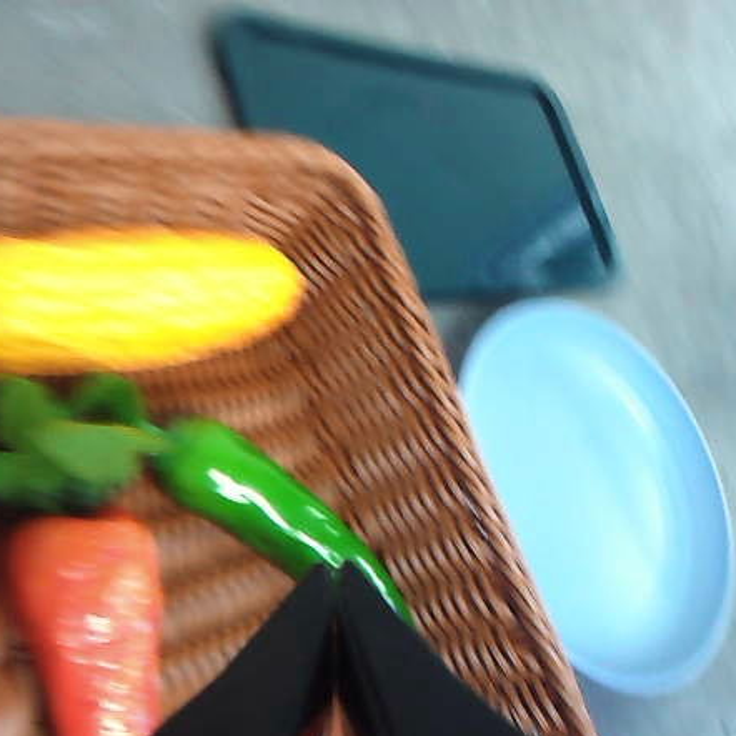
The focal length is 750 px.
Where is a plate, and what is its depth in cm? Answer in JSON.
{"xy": [595, 448], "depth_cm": 43.6}
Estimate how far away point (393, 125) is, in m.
0.43
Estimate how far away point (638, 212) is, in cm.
56.4
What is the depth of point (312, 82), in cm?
40.5
